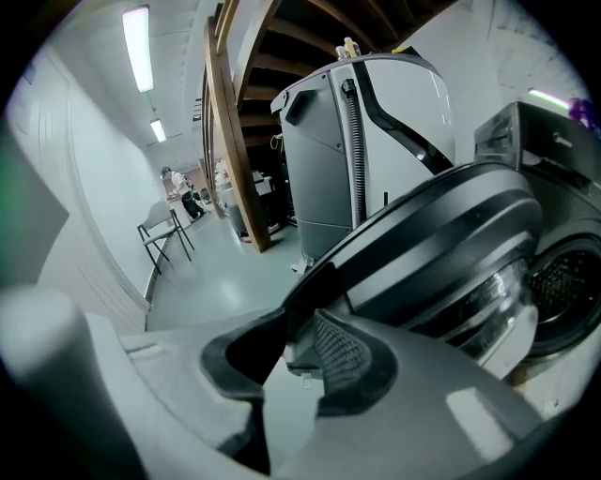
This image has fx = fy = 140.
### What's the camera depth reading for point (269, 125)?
around 1.153 m

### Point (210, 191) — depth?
around 2.400 m

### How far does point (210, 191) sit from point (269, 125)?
around 1.898 m

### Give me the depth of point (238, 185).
around 1.020 m

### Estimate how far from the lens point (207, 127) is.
around 1.272 m

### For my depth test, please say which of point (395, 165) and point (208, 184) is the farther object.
point (208, 184)

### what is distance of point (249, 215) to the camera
around 1.154 m

